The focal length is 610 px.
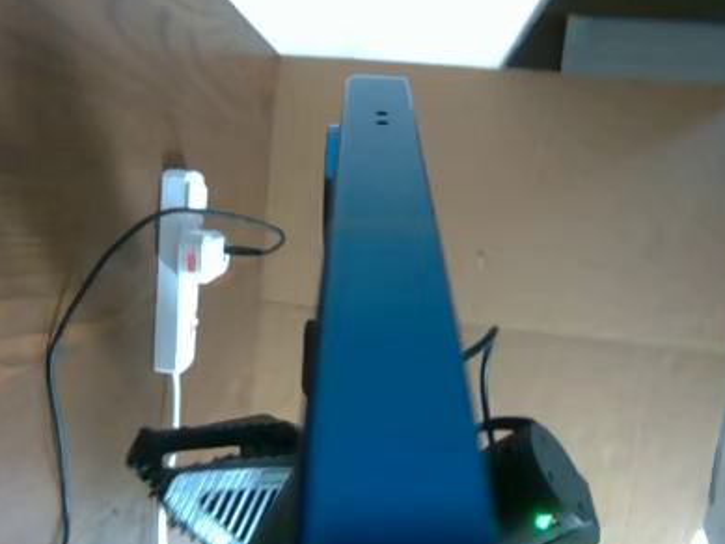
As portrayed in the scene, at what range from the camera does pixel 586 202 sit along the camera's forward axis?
36.69 inches

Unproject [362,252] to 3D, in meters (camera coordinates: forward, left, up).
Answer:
(0.088, 0.000, 0.003)

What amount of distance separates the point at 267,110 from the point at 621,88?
53.5cm

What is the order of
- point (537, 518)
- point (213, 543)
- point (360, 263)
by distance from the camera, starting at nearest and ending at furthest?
point (360, 263) → point (213, 543) → point (537, 518)

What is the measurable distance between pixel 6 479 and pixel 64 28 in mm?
301

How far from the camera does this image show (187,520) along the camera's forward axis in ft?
0.762

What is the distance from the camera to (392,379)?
7.0 cm

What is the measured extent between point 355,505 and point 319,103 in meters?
0.969

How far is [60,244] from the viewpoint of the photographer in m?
0.426

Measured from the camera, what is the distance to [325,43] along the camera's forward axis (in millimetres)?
895

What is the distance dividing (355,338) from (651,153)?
37.71 inches

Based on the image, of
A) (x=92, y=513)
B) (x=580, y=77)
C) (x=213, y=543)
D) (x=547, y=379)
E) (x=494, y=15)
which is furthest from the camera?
(x=547, y=379)

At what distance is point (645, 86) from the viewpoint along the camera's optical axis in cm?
89.6

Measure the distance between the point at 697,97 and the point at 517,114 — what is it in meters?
0.259

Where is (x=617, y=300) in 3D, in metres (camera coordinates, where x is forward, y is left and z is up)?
(0.945, -0.399, -0.045)

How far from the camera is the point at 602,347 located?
3.145ft

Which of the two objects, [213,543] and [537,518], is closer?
[213,543]

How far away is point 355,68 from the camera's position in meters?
0.962

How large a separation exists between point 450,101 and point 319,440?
937mm

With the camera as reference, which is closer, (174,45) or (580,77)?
(174,45)

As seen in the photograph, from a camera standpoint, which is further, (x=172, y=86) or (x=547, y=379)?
(x=547, y=379)

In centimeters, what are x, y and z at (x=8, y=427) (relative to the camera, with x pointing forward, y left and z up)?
(38.6, 22.9, -10.1)

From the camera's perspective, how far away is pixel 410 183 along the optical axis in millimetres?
106
